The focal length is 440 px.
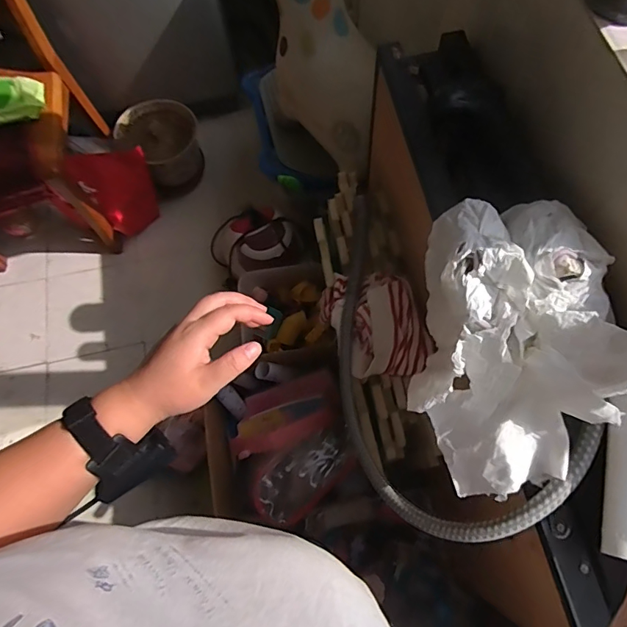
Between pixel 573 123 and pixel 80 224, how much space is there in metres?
1.592

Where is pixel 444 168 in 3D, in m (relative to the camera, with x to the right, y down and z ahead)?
(0.211, -0.232, 0.696)

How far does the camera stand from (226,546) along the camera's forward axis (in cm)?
29.0

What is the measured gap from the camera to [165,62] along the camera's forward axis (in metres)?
1.479

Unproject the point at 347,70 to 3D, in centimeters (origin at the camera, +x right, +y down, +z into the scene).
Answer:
(8.3, -58.0, 104.9)

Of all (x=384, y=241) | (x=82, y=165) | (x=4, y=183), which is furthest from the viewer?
(x=82, y=165)

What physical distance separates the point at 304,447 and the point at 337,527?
1.170 ft

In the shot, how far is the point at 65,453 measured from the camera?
351 mm

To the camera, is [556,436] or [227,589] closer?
[227,589]

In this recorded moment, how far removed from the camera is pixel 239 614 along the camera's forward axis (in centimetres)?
23.8

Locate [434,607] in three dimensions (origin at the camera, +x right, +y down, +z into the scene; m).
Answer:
(0.286, 0.688, 1.026)

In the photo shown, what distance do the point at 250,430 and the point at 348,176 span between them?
2.093 feet

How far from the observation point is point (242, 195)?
5.613ft

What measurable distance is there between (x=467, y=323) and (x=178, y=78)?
1477mm

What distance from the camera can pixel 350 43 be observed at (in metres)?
1.019

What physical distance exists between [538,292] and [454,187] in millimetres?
275

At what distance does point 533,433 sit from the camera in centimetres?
49.4

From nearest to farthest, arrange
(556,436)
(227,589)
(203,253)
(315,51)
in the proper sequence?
(227,589), (556,436), (315,51), (203,253)

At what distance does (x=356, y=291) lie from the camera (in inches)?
32.74

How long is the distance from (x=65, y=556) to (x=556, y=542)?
480 millimetres

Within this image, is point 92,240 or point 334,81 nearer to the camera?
point 334,81

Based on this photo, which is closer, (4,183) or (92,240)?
(4,183)

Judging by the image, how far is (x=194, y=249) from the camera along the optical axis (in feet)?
5.512
